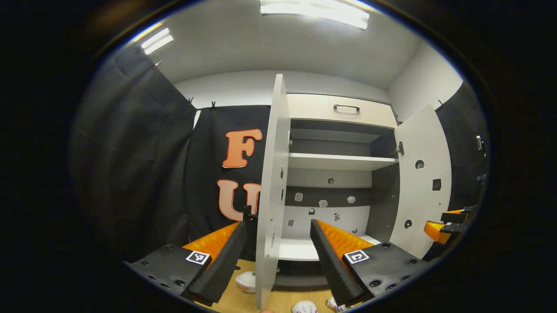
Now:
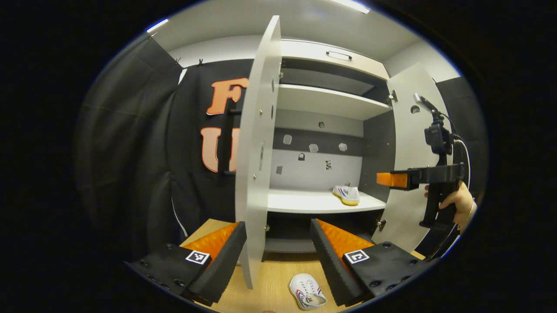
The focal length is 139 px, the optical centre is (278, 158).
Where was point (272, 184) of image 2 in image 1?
[284, 235]
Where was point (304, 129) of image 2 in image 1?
[314, 186]
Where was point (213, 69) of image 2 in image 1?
[226, 114]
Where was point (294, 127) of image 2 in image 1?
[305, 185]
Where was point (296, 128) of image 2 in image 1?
[307, 186]
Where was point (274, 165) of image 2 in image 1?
[286, 219]
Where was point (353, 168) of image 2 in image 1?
[360, 216]
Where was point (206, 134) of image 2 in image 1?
[223, 185]
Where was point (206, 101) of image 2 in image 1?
[221, 150]
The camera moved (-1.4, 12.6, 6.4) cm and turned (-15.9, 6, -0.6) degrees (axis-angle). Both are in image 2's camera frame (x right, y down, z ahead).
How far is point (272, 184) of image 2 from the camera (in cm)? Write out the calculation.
Same point in image 1: (284, 235)
Lens distortion: too large to triangulate
Depth by eye ≈ 69.0 cm
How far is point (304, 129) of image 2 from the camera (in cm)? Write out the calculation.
Same point in image 1: (314, 186)
Lens distortion: too large to triangulate
Depth by eye ≈ 65.7 cm
